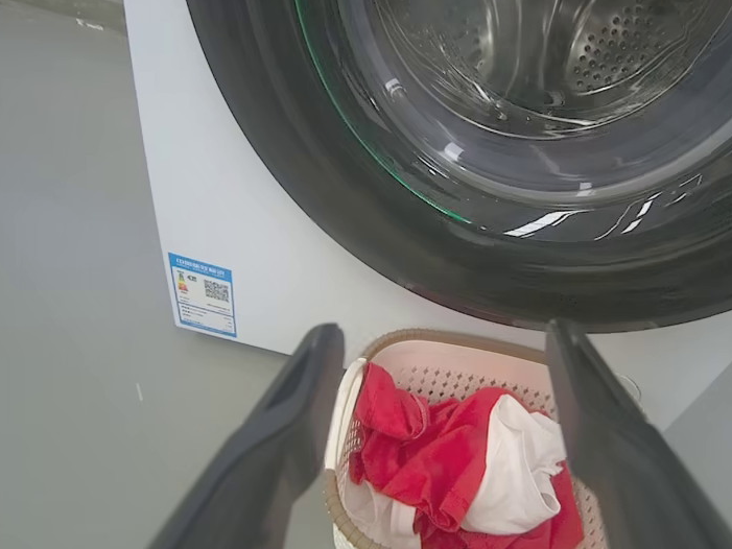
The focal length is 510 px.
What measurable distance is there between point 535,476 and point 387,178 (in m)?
0.294

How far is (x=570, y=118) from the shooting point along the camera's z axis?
0.403 metres

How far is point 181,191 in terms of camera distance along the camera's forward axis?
20.28 inches

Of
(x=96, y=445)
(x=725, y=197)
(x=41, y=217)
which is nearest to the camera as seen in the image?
(x=725, y=197)

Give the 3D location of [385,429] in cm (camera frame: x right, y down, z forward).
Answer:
(2.0, 14.3, 46.2)

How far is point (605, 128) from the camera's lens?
15.48 inches

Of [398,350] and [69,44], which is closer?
[398,350]

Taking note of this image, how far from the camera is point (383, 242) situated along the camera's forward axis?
0.434 meters

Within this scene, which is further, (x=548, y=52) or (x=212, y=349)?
(x=212, y=349)

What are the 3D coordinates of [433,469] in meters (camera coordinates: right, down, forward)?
(0.062, 0.177, 0.448)

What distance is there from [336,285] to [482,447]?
0.722 feet

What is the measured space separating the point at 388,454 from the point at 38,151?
81.3 centimetres

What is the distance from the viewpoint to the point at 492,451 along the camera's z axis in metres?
0.431

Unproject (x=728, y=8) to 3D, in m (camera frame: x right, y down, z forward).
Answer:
(0.249, -0.186, 0.315)

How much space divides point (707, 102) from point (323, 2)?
291mm

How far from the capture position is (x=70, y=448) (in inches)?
21.98

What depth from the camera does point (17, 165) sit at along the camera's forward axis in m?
0.894

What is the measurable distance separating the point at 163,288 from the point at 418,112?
1.531ft

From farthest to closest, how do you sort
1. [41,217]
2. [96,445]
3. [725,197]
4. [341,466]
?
[41,217] > [96,445] > [341,466] > [725,197]

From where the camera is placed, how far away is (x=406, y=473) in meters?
0.451

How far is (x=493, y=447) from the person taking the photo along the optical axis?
17.01 inches

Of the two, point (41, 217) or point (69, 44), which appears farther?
point (69, 44)

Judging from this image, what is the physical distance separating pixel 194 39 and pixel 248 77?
2.58 inches
